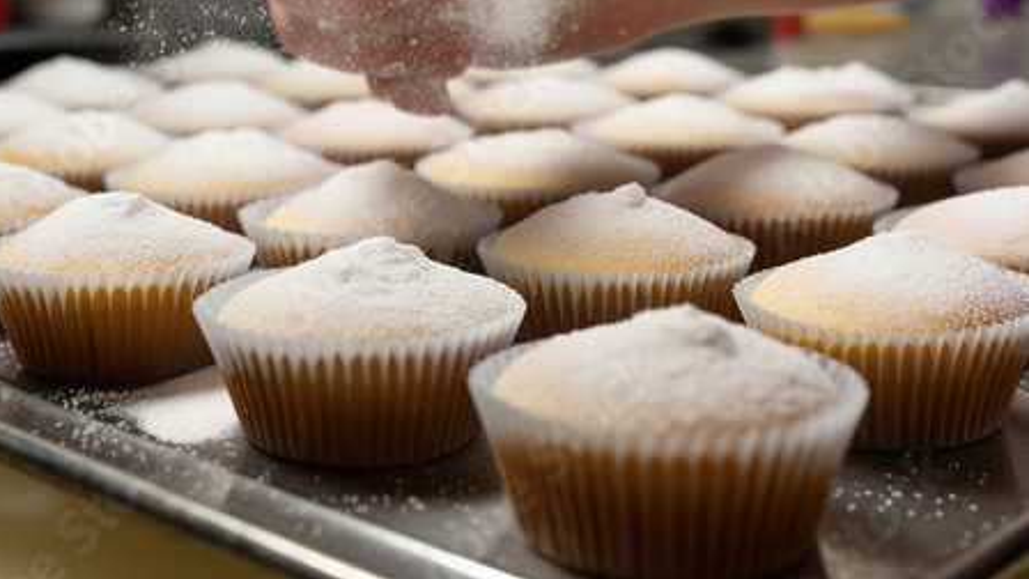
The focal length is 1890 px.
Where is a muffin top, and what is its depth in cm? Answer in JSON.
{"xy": [664, 380], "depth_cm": 35.7}
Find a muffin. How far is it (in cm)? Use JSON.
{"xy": [357, 354], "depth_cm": 40.3}
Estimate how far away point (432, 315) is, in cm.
41.0
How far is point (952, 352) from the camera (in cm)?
41.2
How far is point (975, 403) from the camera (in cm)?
41.5
